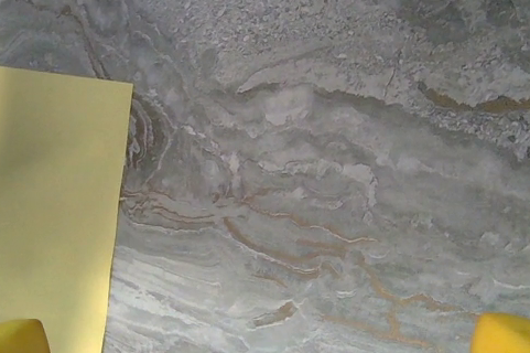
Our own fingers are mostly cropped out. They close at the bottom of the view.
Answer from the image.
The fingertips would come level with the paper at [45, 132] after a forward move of 20.3 centimeters.
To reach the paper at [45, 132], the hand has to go left.
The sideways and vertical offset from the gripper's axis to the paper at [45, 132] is 14.1 centimeters left and 2.5 centimeters down.
